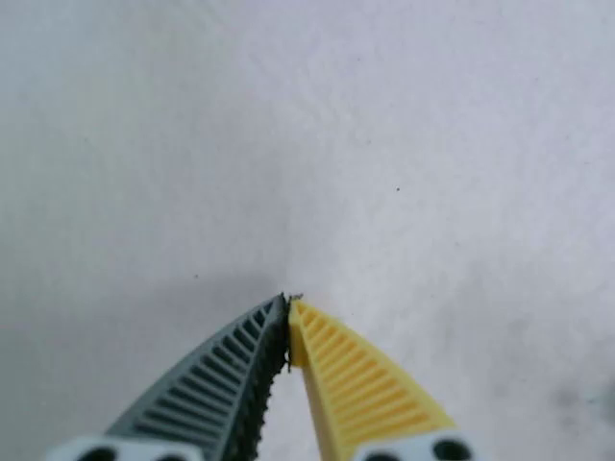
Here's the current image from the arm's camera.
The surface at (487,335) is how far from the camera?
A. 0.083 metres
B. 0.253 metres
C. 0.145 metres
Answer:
C
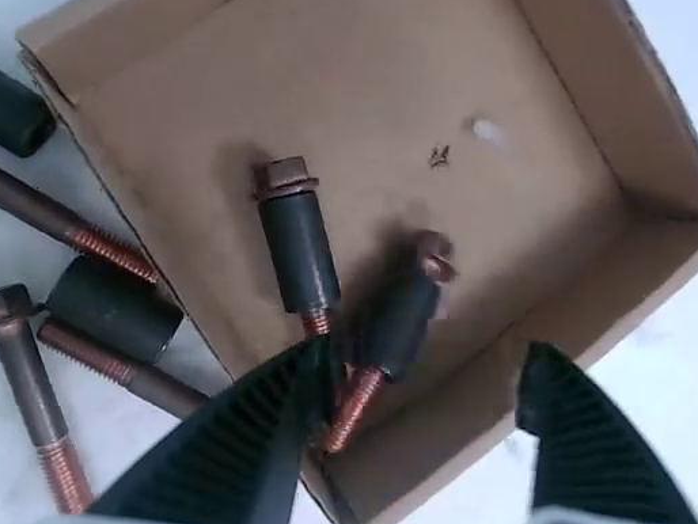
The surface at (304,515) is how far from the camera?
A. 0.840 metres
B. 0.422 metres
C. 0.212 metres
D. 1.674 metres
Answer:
C
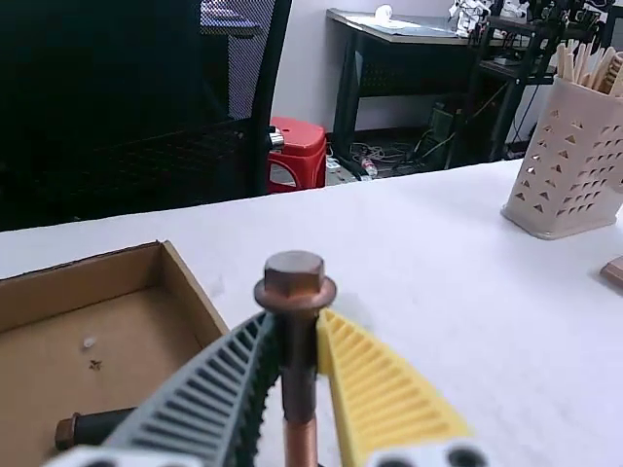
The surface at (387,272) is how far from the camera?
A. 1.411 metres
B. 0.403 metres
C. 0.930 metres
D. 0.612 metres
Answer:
B
